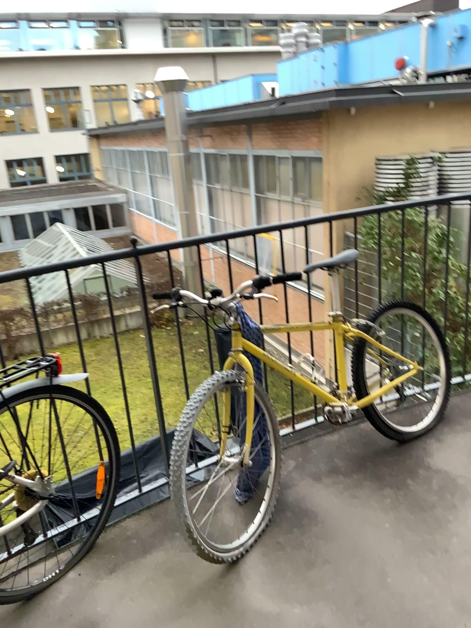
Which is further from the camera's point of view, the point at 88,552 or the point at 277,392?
the point at 277,392

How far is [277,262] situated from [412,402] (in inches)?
39.3

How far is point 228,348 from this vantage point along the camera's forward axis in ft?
6.49

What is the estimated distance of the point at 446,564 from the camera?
1.67m

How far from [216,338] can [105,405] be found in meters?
0.48

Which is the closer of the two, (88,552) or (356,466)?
(88,552)

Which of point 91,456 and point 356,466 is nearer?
point 91,456

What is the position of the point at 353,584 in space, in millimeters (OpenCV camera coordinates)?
(373, 869, 1637)

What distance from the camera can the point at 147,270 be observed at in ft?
6.36

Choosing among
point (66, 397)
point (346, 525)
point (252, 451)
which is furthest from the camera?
point (252, 451)

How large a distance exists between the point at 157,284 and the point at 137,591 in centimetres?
104

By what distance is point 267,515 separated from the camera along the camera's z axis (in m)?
1.93

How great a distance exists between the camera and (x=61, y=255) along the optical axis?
1.77 m

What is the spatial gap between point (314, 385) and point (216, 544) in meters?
0.71

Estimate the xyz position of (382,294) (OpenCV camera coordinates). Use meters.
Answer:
(0.69, -0.06, 2.41)

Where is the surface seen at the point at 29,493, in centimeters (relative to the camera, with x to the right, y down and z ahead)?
(-66, 60, 169)

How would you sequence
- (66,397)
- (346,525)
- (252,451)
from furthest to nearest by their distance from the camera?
(252,451)
(346,525)
(66,397)

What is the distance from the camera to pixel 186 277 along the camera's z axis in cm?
201

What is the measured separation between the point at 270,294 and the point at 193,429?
0.72 metres

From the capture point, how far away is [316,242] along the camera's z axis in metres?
2.27

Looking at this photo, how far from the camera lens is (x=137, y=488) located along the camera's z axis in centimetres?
202

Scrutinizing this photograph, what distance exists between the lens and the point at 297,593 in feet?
5.31

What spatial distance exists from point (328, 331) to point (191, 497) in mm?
865
